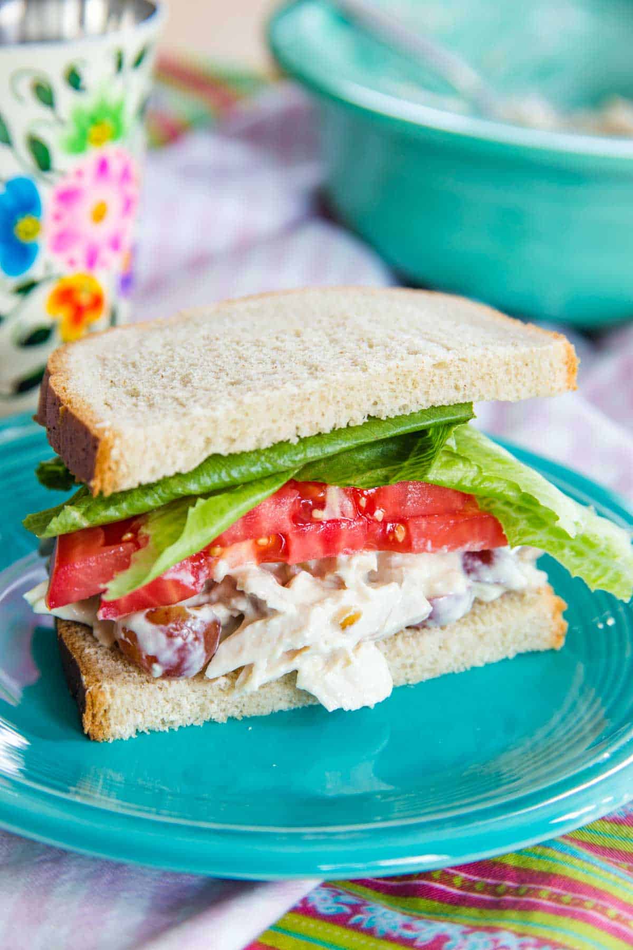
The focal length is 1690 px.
The distance of the bottom bread slice seen at 217,700 from the romaine lettuce seen at 244,467 is about 5.2 cm.
The object referred to as the bottom bread slice seen at 217,700 is roughly 10.8 cm long.
From one end to the other, the white bread seen at 280,375 is roughly 11.7 cm.
